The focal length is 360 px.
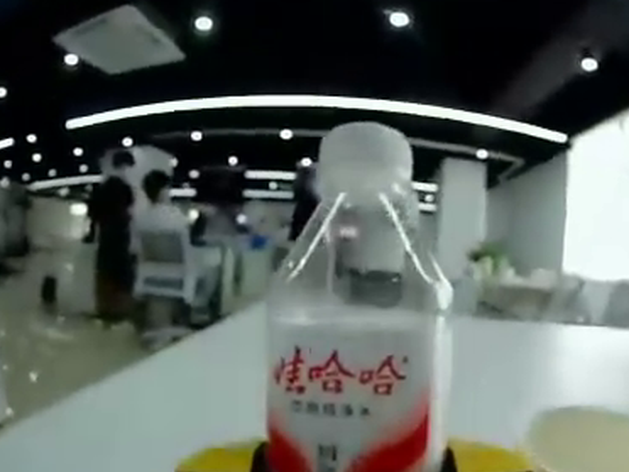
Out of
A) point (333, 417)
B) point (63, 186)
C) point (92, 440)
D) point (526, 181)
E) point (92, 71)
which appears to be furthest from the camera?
point (526, 181)

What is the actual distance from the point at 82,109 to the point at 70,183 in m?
1.140

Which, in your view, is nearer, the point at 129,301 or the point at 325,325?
the point at 325,325

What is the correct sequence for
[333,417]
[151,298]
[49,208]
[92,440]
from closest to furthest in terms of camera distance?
[333,417], [92,440], [151,298], [49,208]

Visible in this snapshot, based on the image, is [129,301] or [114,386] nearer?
[114,386]

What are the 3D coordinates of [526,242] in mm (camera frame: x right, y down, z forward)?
(3144, 10, 4702)

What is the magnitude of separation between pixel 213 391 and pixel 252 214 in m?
4.826

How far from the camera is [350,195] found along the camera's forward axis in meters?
0.092

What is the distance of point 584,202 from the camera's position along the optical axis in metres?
3.327

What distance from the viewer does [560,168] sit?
12.839 ft

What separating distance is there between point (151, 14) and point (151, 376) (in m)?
2.855

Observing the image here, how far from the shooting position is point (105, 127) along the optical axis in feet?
14.709

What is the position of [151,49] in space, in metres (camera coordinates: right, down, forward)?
(-1.430, -1.653, 2.593)

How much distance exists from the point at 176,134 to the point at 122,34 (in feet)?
9.368

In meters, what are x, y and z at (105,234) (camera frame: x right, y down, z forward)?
(-1.811, -0.078, 2.743)

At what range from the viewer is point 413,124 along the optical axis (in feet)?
15.518

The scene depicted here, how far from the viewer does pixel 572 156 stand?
11.851 feet

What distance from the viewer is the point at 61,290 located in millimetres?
3519

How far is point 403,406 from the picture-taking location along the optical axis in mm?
71

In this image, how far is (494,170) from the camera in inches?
215.50

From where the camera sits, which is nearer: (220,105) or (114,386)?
(114,386)

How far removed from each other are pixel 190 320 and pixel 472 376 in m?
2.554

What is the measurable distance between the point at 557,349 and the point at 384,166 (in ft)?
2.019
